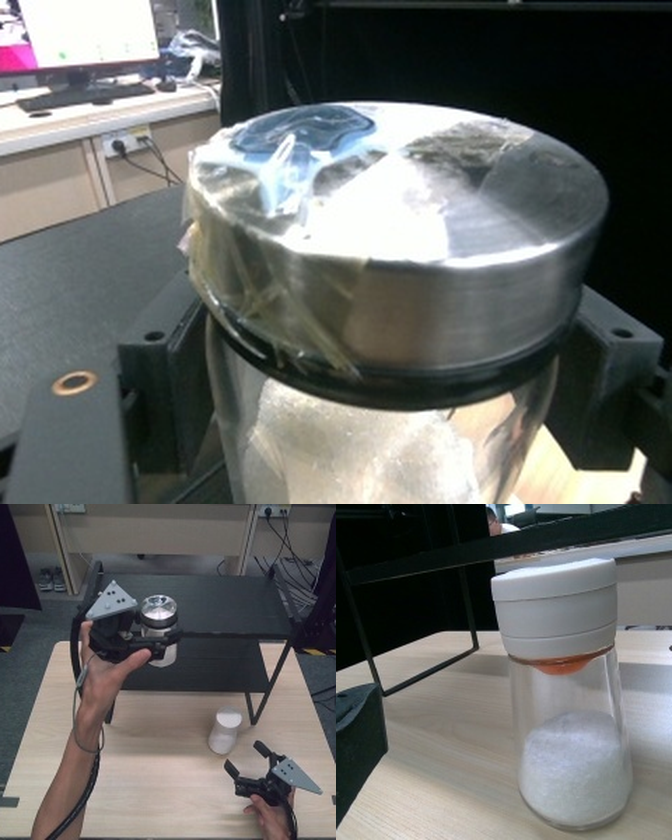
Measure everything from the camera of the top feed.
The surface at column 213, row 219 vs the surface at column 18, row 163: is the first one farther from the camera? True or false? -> False.
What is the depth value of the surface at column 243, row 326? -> Approx. 6.6cm.
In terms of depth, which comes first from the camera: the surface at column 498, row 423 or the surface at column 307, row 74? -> The surface at column 498, row 423.
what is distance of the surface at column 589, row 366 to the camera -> Approx. 7.7cm.
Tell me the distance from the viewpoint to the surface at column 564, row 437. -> Approx. 8.5cm.
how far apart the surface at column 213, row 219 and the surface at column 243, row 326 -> Approx. 1.6cm.
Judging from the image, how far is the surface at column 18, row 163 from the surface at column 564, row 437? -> Approx. 160.3cm.
